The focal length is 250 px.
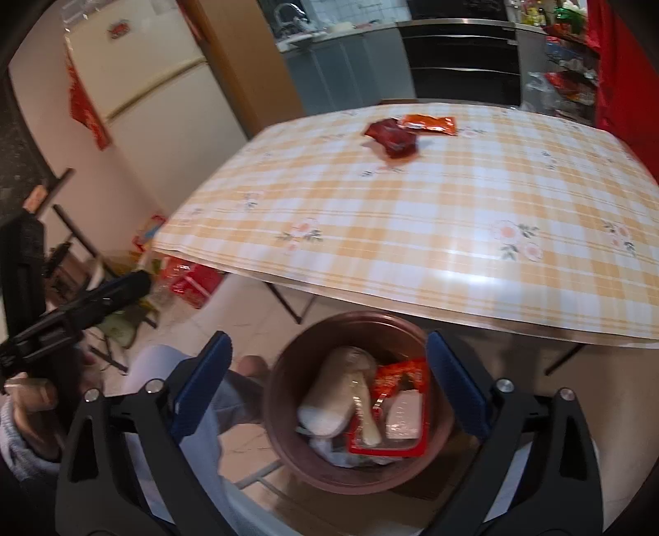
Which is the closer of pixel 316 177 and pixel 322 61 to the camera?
pixel 316 177

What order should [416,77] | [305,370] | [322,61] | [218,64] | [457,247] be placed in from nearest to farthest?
[457,247]
[305,370]
[218,64]
[322,61]
[416,77]

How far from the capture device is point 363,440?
296 mm

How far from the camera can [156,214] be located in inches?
48.72

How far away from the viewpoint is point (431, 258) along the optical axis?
25.4 cm

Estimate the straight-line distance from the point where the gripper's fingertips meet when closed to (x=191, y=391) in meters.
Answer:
0.077

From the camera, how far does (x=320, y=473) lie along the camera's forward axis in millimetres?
260

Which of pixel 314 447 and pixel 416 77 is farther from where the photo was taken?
pixel 416 77

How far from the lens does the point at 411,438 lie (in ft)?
0.932

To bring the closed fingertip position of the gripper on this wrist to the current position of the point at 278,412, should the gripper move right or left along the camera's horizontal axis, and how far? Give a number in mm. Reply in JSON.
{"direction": "left", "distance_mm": 77}

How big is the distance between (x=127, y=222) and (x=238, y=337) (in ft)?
3.255

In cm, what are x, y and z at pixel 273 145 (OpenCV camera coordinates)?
(-15.8, -33.2, 64.3)

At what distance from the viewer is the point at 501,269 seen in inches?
8.49

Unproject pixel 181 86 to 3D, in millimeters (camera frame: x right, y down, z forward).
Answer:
(-560, -668, 656)

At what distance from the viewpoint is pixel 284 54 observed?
3.233ft

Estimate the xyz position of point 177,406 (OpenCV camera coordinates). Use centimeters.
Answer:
(-5.1, 4.7, 6.3)

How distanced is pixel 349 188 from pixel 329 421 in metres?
0.355

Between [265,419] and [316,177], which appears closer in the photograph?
[265,419]

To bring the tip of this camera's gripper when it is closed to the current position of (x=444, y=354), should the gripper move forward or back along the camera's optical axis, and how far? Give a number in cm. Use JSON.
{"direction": "back", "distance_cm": 3.7}

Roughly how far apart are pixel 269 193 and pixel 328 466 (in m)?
0.478

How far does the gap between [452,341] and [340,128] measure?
61.0 centimetres

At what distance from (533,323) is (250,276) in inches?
13.50

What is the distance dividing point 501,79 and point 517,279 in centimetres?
199.3

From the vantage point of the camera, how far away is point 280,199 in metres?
0.427

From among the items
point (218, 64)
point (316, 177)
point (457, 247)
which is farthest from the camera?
point (218, 64)

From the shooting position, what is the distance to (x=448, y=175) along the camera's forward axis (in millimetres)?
330

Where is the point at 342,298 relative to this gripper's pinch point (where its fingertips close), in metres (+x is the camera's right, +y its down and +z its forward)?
(0.011, 0.000, 0.141)
